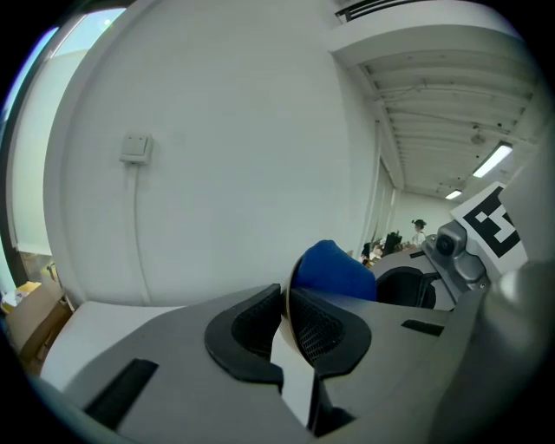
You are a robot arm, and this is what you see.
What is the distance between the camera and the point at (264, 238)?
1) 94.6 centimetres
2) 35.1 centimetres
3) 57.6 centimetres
3
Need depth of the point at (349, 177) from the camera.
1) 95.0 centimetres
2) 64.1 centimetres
1
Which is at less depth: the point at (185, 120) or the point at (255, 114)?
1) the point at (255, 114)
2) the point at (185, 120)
2
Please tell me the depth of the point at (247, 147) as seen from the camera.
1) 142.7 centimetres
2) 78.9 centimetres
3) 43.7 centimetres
3
